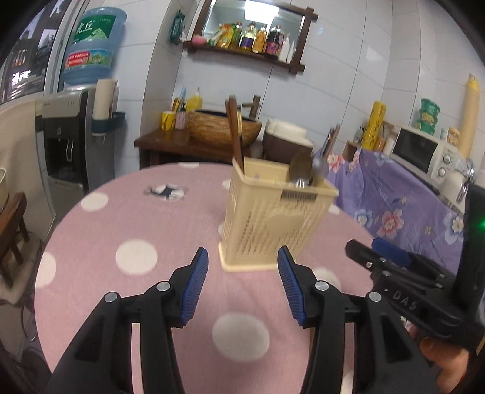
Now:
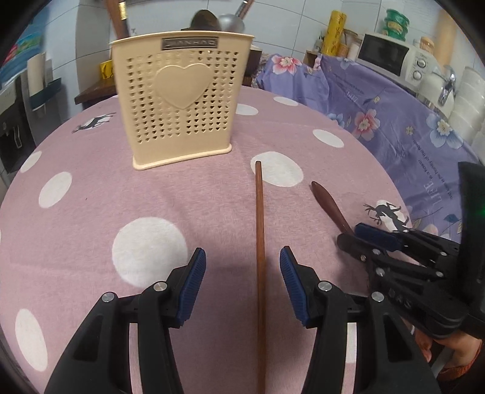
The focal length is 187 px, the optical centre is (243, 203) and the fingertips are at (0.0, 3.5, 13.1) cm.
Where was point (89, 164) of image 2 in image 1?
[174, 247]
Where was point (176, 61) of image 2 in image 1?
[286, 209]
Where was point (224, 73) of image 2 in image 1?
[310, 219]
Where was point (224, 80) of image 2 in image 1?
[308, 224]
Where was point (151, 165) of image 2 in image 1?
[238, 269]
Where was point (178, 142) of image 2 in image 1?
[264, 257]
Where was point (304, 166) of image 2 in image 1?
[341, 279]
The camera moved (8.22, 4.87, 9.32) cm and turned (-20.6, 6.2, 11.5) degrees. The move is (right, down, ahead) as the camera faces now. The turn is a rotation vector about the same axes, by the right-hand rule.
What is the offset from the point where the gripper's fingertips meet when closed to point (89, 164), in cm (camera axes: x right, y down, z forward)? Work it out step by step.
Same point in image 1: (174, 247)
Lens distortion: too large to triangulate
Depth by eye: about 19.7 cm
Right of the camera: about -22.2 cm
Down from the camera: about -5.6 cm
Offset = (right, down, depth) - fingertips = (-22.2, -5.6, 19.7) - (0.0, 3.5, 13.1) = (-22.2, -9.1, 6.6) cm
Between the fingers? no
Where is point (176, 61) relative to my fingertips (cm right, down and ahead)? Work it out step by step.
Same point in image 1: (286, 209)
Lens distortion: too large to triangulate
Depth by eye: about 12.7 cm
Right of the camera: about -6.1 cm
Down from the camera: about -13.1 cm
Offset = (right, down, depth) - fingertips = (-6.1, -13.1, 12.7) - (0.0, 3.5, 13.1) = (-6.1, -16.6, -0.4) cm
Between the fingers? no
